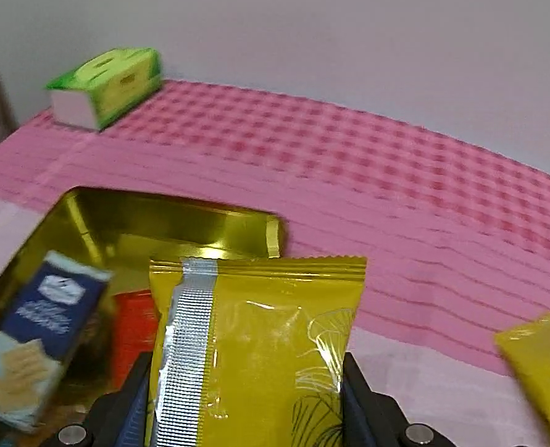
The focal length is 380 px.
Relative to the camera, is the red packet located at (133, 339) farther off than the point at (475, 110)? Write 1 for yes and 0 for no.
0
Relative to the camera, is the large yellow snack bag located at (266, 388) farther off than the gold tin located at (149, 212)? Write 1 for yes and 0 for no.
0
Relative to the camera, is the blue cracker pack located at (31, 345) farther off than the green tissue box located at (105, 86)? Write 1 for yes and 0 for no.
0
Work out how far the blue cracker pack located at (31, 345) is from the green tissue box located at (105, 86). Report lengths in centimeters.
32.9cm
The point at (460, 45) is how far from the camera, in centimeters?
35.6cm
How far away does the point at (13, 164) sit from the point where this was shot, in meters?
0.382m
